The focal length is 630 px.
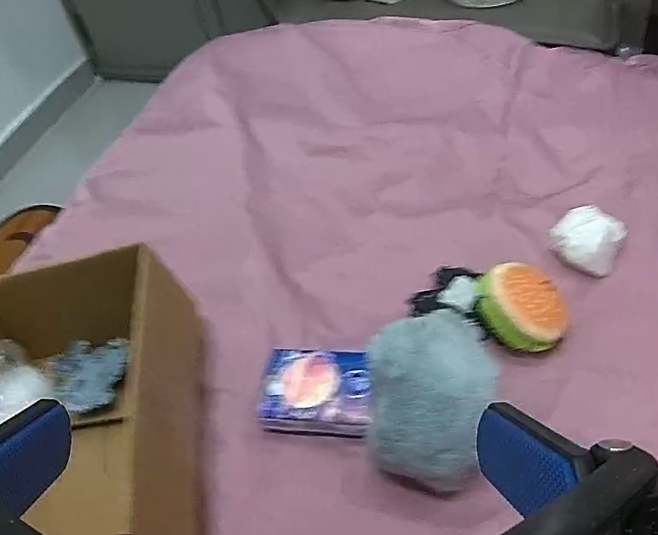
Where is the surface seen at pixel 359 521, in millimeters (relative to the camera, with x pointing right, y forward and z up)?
(19, 345, -145)

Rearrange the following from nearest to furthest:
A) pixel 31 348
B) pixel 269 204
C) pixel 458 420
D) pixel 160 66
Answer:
pixel 458 420 < pixel 31 348 < pixel 269 204 < pixel 160 66

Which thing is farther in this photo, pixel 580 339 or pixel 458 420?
pixel 580 339

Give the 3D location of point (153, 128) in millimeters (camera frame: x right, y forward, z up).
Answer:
(-181, 634, 145)

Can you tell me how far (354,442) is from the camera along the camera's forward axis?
38.0 centimetres

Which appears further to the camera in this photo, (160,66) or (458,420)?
(160,66)

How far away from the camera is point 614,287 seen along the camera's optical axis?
1.331 feet

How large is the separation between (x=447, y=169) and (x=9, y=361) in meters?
0.369

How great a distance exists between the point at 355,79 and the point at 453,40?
112mm

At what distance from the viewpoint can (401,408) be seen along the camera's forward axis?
315 millimetres

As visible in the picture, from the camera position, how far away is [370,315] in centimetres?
44.0

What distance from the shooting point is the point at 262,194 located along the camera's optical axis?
536 mm

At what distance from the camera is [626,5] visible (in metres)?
0.714

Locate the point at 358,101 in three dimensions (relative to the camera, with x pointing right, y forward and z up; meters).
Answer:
(0.029, 0.587, 0.155)

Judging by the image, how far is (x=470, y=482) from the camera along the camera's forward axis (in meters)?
0.342

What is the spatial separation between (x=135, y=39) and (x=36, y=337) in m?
1.330

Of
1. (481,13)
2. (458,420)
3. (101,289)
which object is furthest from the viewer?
(481,13)

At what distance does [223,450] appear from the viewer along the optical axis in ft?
1.295

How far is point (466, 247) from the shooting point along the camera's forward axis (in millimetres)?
460

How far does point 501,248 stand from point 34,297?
33.7 centimetres

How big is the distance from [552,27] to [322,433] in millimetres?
549

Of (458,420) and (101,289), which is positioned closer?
(458,420)

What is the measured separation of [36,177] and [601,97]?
136.3 centimetres
